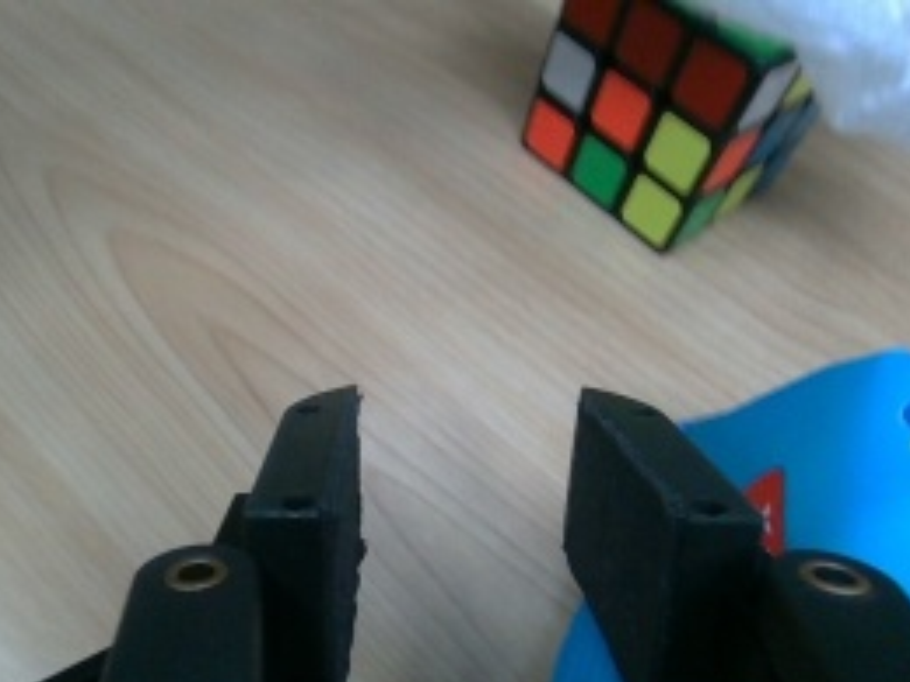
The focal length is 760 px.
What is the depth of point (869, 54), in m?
0.159
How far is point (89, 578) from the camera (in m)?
0.140
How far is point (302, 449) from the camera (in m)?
0.085
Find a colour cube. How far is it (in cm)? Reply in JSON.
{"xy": [673, 113], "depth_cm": 18.3}
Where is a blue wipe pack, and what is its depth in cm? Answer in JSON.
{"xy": [904, 473], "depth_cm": 10.3}
